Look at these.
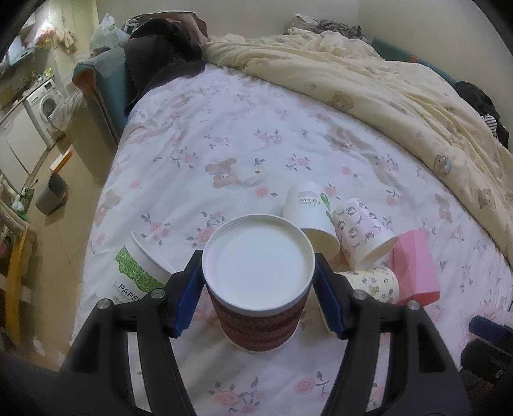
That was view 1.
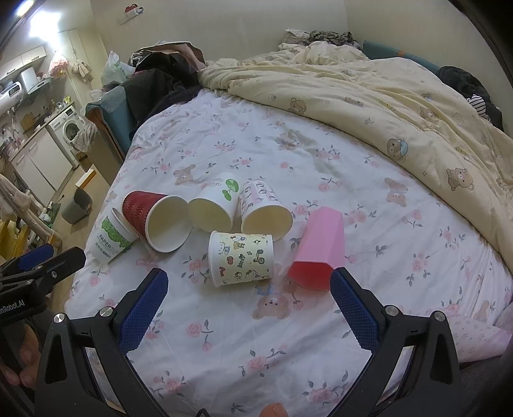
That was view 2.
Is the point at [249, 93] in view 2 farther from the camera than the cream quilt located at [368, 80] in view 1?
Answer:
Yes
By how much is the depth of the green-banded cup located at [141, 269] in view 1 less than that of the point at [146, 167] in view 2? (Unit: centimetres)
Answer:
29 centimetres
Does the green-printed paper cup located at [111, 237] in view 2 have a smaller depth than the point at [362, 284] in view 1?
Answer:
No
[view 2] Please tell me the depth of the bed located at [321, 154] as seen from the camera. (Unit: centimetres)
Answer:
37 centimetres
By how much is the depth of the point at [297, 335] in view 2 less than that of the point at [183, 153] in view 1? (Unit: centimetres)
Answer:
14 centimetres
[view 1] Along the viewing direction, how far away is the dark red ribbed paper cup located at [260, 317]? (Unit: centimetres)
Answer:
9 centimetres
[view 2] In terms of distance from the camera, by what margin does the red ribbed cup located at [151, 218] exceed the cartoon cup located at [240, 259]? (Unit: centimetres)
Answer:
4 centimetres
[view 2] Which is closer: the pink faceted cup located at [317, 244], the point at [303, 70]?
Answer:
The pink faceted cup located at [317, 244]
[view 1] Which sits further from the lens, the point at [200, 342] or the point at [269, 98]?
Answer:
The point at [269, 98]
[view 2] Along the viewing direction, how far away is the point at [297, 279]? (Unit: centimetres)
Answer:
22 centimetres
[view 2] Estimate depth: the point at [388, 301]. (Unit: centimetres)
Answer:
18 centimetres
